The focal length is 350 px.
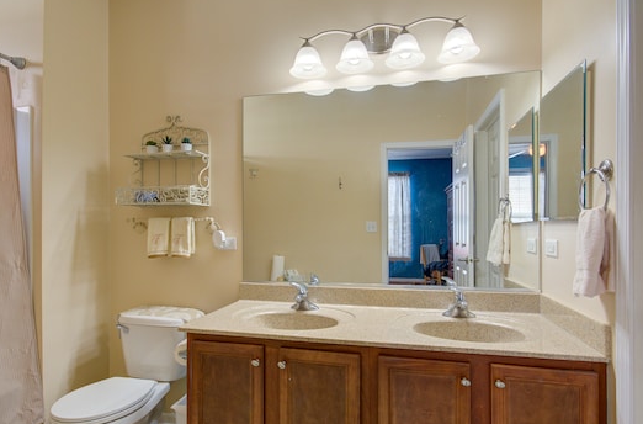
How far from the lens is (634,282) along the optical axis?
3.40 feet

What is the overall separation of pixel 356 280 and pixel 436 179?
0.68 meters

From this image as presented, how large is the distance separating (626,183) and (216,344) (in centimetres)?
158

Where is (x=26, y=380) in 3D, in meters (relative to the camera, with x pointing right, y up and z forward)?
(-1.49, -0.85, 1.78)

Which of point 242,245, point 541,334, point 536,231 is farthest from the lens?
point 242,245

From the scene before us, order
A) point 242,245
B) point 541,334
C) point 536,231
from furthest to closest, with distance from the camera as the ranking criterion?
point 242,245, point 536,231, point 541,334

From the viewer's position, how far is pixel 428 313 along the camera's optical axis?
1.69 metres

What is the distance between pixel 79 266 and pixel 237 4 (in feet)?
5.84

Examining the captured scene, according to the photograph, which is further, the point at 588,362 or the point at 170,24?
the point at 170,24

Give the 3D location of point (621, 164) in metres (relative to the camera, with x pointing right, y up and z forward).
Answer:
(0.93, 0.14, 1.07)

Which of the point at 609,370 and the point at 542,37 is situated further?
the point at 542,37

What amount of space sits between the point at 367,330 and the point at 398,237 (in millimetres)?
599

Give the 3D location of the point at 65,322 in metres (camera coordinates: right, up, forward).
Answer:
(-1.43, -0.62, 1.97)

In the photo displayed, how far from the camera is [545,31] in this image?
1679mm

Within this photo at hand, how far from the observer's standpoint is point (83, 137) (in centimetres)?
210

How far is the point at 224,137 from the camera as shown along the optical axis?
2099mm

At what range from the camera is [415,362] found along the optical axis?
4.17ft

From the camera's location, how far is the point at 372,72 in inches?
75.7

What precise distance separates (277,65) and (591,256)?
1754 millimetres

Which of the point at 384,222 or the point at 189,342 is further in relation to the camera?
the point at 384,222

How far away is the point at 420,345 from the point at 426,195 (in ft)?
2.68

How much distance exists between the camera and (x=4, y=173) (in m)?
1.79

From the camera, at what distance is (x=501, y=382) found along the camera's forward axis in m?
1.20
